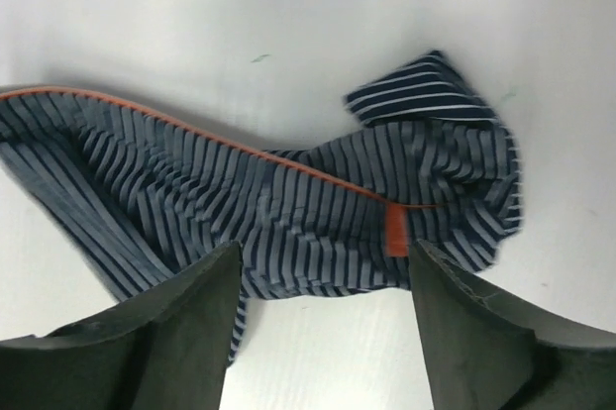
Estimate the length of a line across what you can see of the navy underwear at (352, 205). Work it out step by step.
Physical span ≈ 24.9 cm
Opposite edges: (64, 230), (520, 192)
Span in pixels = √((520 − 64)² + (230 − 192)²) = 458 px
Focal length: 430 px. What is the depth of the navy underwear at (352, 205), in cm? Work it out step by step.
Distance from the camera = focal length × physical span ÷ span in pixels = 430 × 24.9 ÷ 458 = 23.4 cm
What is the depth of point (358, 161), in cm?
22.9
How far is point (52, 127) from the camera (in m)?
0.23
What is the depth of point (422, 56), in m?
0.23
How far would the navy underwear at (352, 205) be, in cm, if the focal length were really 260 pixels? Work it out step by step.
Distance from the camera = focal length × physical span ÷ span in pixels = 260 × 24.9 ÷ 458 = 14.1 cm
